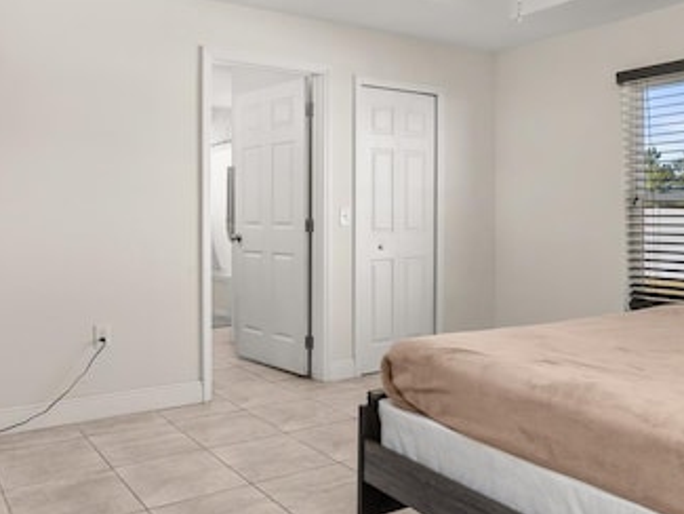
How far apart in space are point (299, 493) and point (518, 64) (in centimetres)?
387

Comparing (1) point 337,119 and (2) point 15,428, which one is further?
(1) point 337,119

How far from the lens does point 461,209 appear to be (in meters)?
5.17

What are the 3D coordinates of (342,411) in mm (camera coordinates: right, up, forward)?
(-16, -897, 3733)

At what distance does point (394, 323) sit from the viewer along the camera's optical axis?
190 inches

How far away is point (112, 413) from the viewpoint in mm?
3439

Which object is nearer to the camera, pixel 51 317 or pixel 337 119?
pixel 51 317

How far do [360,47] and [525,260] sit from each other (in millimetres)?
2068

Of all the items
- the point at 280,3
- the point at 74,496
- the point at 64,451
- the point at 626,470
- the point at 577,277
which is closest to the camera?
the point at 626,470

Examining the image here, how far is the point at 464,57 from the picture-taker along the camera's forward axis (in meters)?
5.14

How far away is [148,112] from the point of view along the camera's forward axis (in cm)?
352

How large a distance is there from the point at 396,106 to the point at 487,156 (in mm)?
985

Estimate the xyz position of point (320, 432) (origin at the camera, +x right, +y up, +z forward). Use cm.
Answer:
(-12, -92, 335)

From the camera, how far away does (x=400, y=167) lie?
4.80m

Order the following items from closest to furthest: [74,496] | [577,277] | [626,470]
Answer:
[626,470], [74,496], [577,277]

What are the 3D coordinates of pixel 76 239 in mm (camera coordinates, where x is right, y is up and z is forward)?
(-1455, 99, 3310)

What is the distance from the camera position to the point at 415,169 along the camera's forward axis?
193 inches

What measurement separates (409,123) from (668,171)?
1706 mm

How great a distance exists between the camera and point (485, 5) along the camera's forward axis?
4.23 m

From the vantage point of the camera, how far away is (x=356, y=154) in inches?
177

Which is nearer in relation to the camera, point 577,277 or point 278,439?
point 278,439

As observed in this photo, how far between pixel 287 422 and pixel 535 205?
2.67m

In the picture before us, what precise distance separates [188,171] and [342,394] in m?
1.71
